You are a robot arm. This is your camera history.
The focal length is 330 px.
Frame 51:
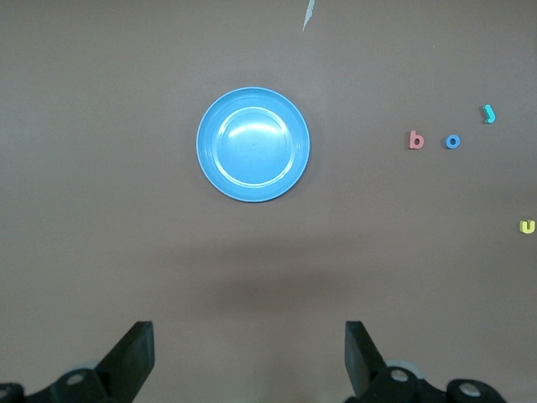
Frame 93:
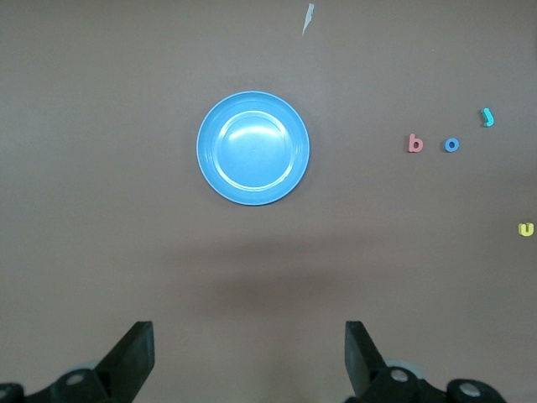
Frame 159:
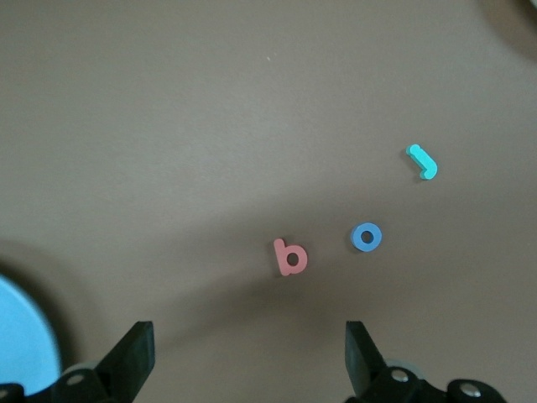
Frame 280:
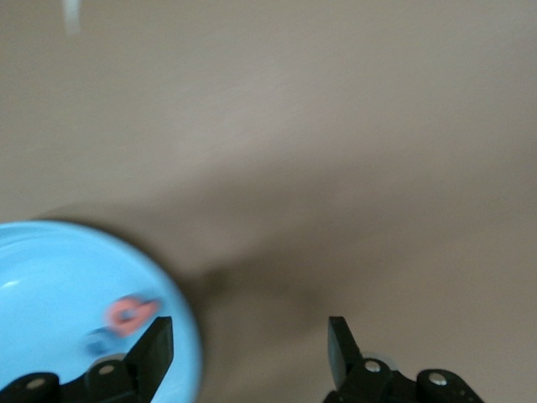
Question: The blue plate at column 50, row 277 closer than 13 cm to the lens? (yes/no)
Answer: no

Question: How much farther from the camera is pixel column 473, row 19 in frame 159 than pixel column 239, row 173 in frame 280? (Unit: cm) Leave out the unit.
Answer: 4.9

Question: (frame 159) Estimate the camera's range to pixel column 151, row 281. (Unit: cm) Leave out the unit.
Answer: 27.8

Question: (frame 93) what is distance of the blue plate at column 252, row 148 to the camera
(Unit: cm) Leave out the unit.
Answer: 58.5

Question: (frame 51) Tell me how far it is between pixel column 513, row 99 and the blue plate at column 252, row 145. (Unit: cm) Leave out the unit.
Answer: 47.9

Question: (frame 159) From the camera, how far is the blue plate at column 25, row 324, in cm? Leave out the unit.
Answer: 26.0

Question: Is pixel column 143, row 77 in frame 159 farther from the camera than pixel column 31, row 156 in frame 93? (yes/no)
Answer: no

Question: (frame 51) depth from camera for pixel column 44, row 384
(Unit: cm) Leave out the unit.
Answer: 64.5

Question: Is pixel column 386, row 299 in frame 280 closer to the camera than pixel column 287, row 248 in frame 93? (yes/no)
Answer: yes

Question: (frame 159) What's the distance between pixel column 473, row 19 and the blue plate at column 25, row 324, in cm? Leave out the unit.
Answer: 45.8

